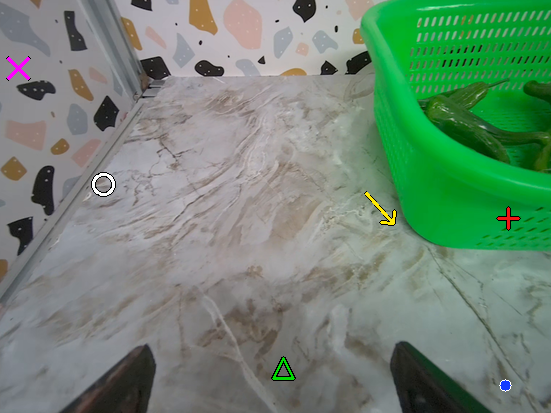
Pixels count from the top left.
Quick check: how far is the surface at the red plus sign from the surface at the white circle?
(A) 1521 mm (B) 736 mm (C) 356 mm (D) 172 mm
C
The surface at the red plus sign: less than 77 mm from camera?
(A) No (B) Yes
A
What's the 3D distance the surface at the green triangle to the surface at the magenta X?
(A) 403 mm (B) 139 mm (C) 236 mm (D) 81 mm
A
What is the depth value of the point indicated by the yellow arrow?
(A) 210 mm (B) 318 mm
A
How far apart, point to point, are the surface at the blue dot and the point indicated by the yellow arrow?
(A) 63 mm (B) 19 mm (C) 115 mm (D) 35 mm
C
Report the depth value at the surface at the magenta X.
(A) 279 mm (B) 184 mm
A
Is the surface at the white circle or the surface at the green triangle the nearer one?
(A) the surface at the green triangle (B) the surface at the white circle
A
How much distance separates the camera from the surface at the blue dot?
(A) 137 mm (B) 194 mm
A
